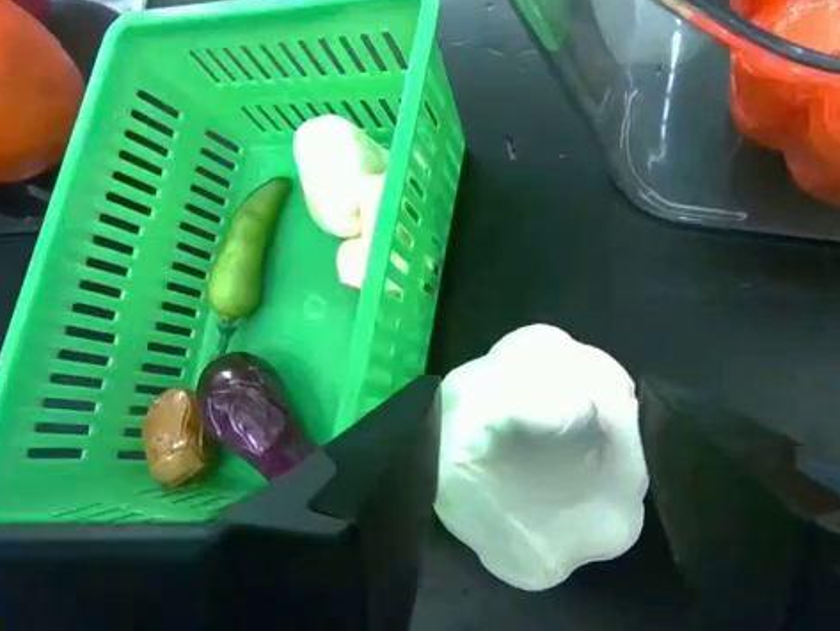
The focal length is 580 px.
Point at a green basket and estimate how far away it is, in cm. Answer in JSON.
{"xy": [215, 71], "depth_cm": 18.6}
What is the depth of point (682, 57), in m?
0.178
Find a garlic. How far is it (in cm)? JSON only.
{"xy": [544, 477], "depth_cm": 12.2}
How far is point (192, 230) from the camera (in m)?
0.204
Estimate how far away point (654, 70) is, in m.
0.180
